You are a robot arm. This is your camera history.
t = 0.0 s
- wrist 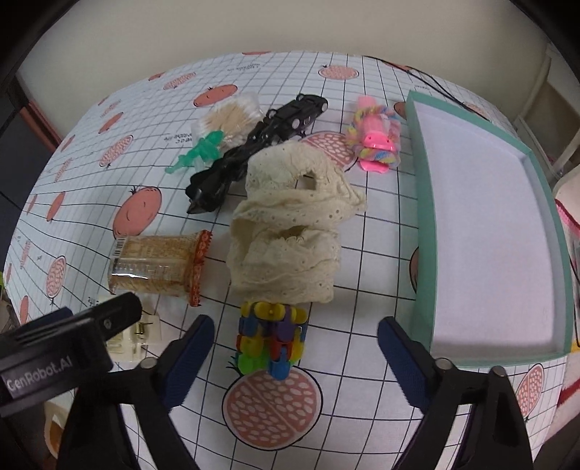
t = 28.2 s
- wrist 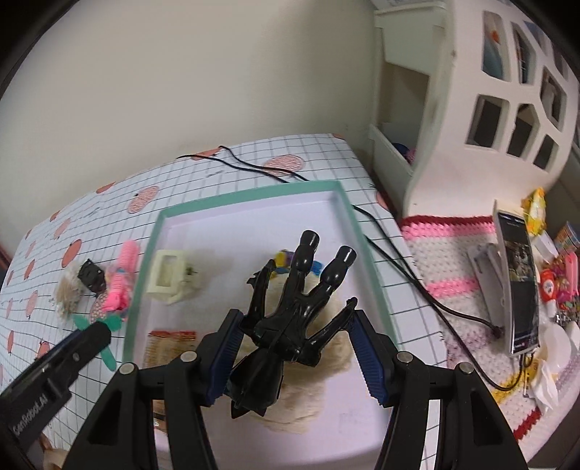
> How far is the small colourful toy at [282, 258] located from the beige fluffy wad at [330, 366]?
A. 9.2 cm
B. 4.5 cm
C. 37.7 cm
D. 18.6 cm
A
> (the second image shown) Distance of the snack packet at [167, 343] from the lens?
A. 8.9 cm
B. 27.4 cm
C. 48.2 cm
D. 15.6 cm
D
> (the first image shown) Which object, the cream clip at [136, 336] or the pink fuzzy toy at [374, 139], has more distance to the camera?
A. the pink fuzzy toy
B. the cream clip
A
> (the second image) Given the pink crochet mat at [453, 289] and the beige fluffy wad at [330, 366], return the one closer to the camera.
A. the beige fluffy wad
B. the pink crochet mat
A
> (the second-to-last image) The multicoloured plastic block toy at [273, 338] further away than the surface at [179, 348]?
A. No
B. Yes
B
